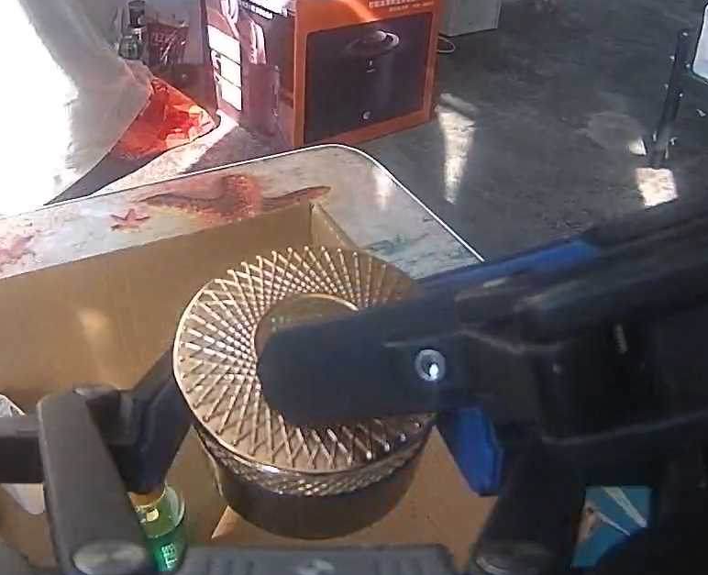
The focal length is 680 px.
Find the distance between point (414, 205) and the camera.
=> Around 22.1 in.
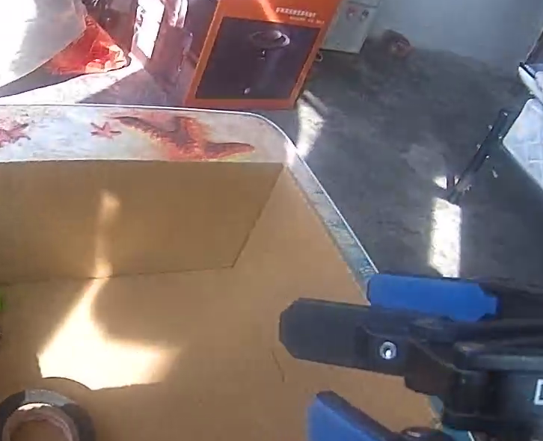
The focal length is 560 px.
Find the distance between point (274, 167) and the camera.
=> Around 16.1 in.
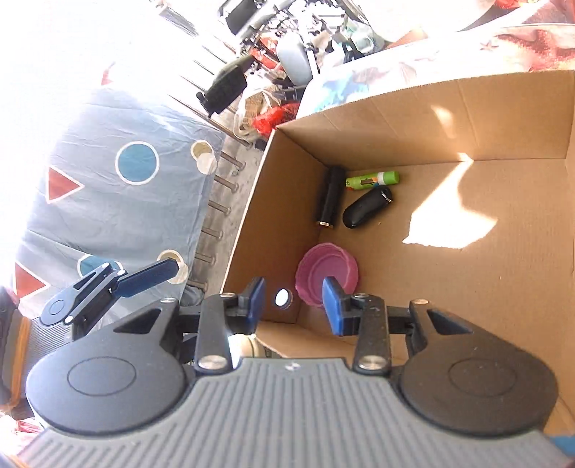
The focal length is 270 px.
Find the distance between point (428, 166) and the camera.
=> Around 10.5 in.
